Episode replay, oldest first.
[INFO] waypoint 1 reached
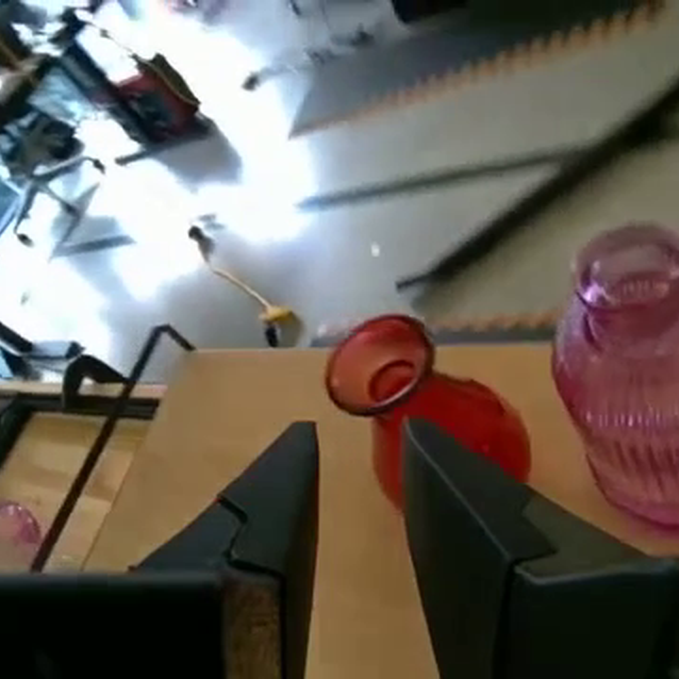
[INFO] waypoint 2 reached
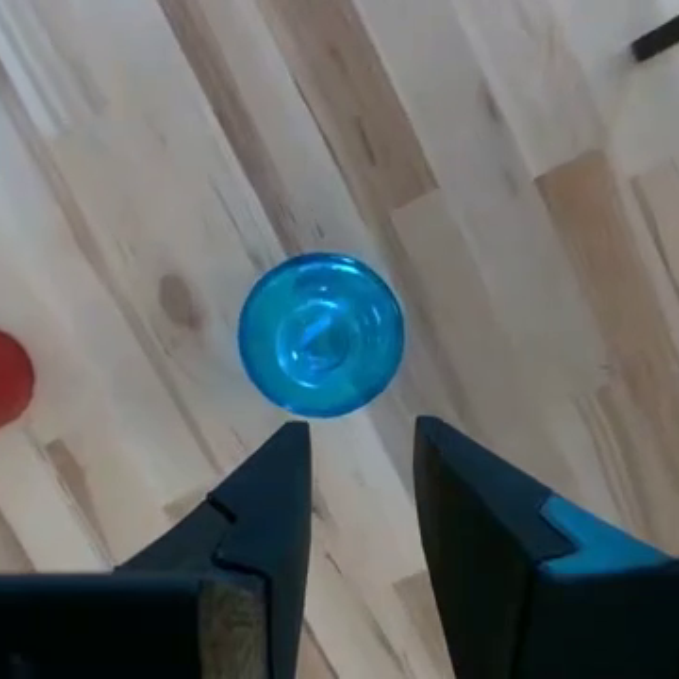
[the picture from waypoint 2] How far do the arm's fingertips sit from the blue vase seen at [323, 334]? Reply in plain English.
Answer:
Estimated at 13.4 cm.
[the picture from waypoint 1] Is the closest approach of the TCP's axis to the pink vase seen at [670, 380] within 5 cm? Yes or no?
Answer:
no
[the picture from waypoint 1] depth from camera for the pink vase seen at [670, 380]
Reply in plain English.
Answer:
About 17.3 cm from the camera.
